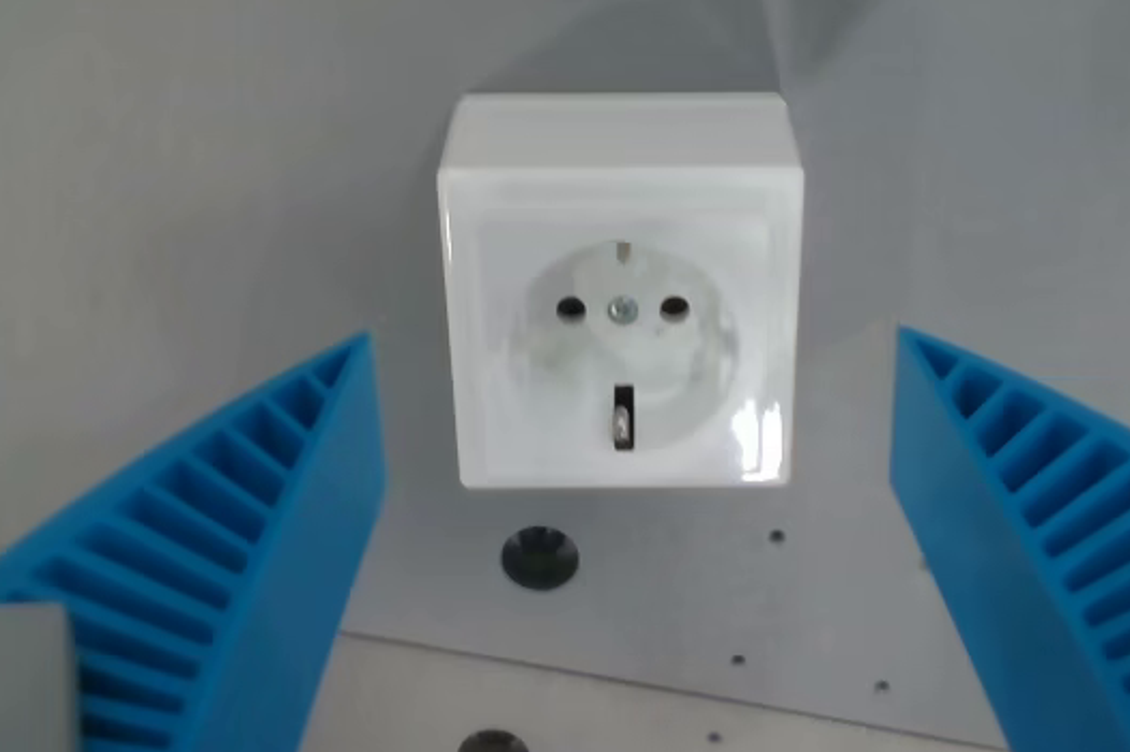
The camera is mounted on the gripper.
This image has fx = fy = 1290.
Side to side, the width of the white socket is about 2.3in.
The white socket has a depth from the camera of 8.4in.
